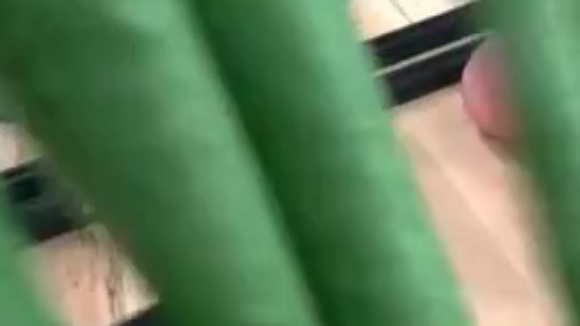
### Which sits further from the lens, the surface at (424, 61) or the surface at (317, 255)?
The surface at (424, 61)

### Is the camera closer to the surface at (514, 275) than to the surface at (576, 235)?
No

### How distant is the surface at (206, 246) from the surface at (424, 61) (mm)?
543 mm

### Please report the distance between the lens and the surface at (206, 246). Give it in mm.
57 mm

